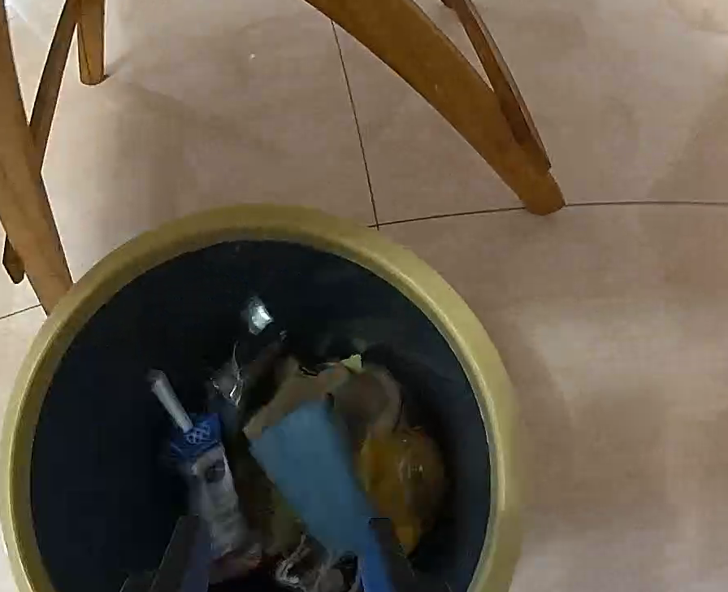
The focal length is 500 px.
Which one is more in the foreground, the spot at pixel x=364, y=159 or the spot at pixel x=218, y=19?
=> The spot at pixel x=364, y=159.
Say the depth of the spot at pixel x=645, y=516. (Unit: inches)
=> 14.5in.
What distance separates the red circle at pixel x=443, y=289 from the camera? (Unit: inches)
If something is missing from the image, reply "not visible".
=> not visible
